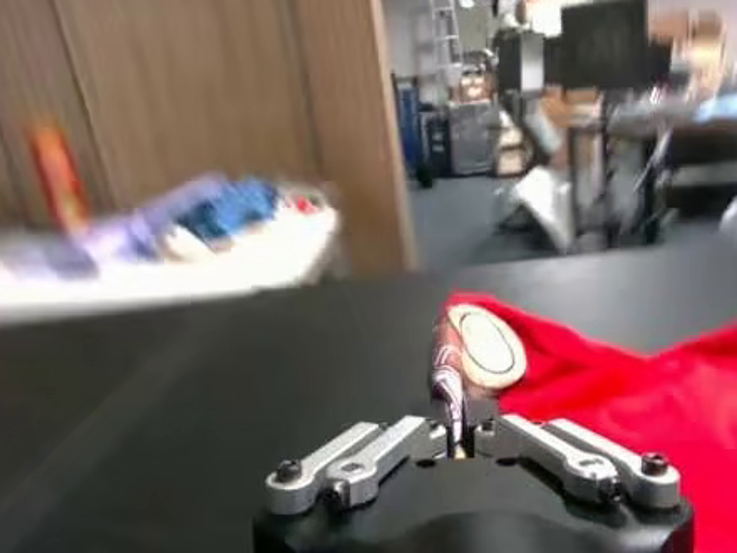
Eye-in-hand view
Judge whether the surface at (221, 113) lies more than 0.74 m away from the camera. Reply YES or NO. YES.
Judge whether the surface at (468, 191) lies more than 2 m away from the camera. Reply YES or NO. YES.
Judge whether the surface at (268, 349) lies more than 0.3 m away from the camera. Reply YES or NO. YES.
Judge whether the surface at (555, 139) lies more than 8 m away from the camera. Reply YES or NO. NO.
Judge whether the surface at (96, 480) lies more than 0.2 m away from the camera. Reply YES or NO. YES.
Judge whether the surface at (538, 186) lies more than 7 m away from the camera. Reply YES or NO. NO.
what depth is the surface at (37, 77) at
(Unit: meters) 1.29 m.
Distance between the surface at (268, 349) and the surface at (555, 139) please
(Unit: meters) 3.56 m.
